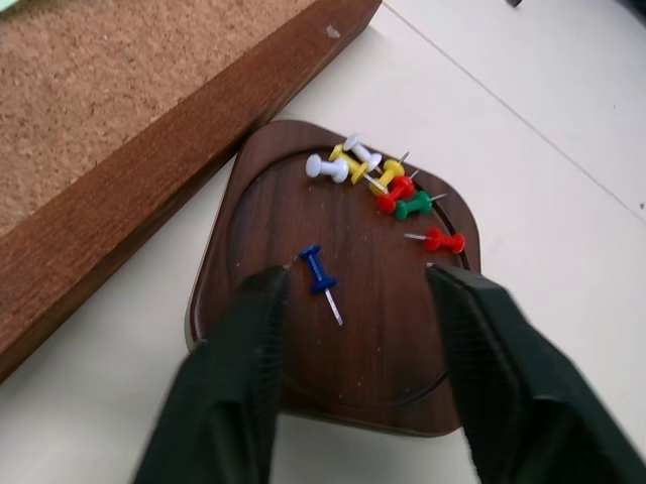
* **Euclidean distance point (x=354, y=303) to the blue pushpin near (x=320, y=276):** 1.4 centimeters
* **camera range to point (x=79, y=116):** 10.1 centimeters
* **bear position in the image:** no bear visible
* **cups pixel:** not in this picture
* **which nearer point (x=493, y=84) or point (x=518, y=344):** point (x=518, y=344)
